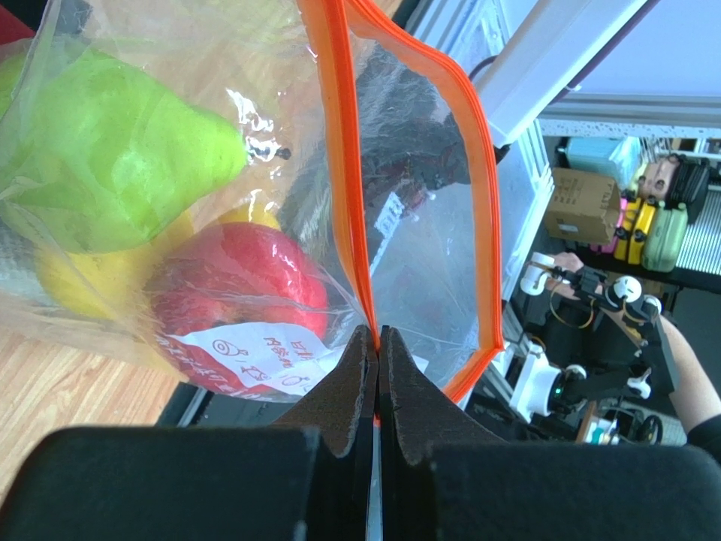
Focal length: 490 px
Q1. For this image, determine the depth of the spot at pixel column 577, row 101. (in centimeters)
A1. about 74.4 centimeters

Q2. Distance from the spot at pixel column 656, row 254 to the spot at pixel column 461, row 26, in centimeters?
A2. about 341.9 centimeters

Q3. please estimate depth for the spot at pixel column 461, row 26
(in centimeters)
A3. about 61.2 centimeters

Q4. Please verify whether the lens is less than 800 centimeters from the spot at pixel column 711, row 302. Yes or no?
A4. yes

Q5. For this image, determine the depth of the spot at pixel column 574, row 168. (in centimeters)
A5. about 326.8 centimeters

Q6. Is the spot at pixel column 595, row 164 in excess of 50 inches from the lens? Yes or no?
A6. yes

